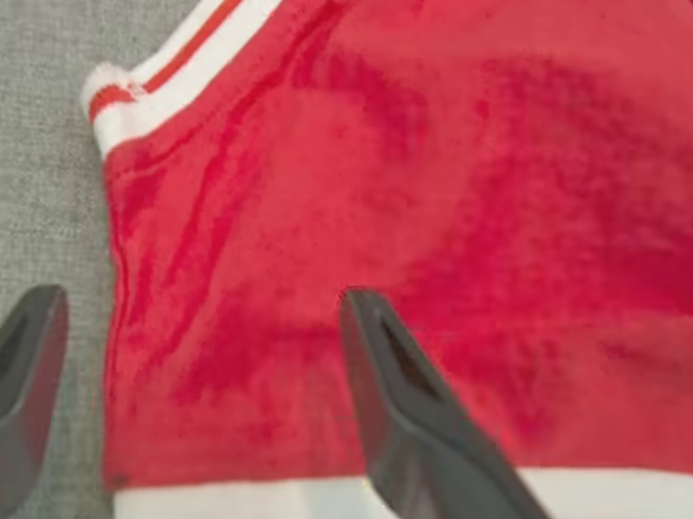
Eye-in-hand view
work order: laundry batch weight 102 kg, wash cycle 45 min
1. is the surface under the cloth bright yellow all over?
no, the surface under it is grey.
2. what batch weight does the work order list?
the work order lists a batch weight of 102 kg.
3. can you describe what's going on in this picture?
a piece of red fabric that looks like clothing is lying on a grey woven surface, with striped trim at the top left and a white band along the bottom. two dark gripper fingers reach in from the bottom of the view.
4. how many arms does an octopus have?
an octopus has eight arms.
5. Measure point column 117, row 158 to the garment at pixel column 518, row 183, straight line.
8.3 cm.
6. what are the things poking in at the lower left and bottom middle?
they look like the two fingers of a gripper.
